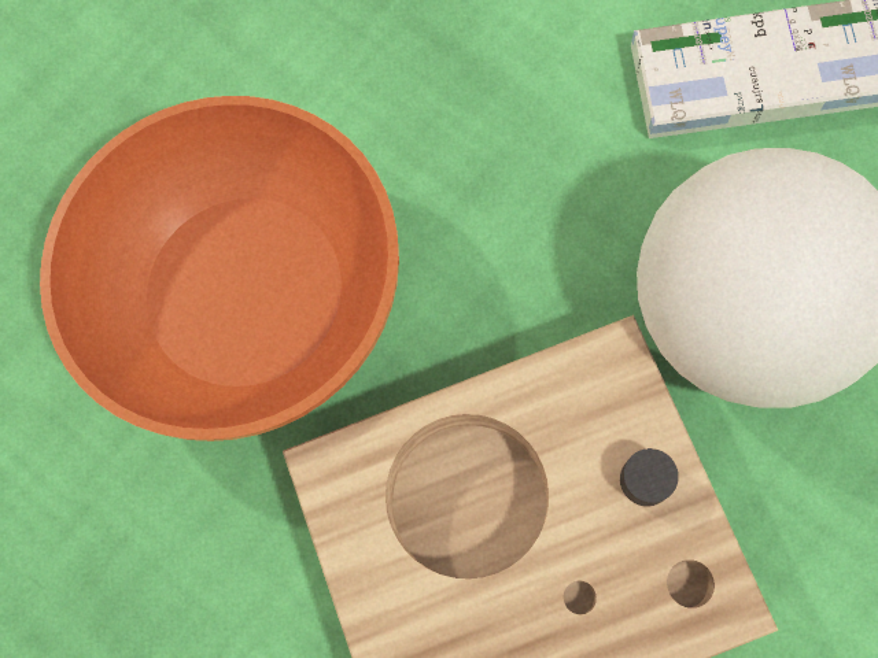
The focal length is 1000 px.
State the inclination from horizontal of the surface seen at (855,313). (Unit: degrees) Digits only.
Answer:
37
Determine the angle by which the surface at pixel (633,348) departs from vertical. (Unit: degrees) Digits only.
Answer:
90
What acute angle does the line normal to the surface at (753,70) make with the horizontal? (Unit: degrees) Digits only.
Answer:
90
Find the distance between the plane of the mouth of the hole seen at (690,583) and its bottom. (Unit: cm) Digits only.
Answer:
1
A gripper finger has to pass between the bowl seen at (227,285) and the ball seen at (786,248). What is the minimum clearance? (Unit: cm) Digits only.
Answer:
6
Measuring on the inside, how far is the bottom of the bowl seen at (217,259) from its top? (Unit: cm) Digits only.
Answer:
3
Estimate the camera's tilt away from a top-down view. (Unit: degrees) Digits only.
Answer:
16
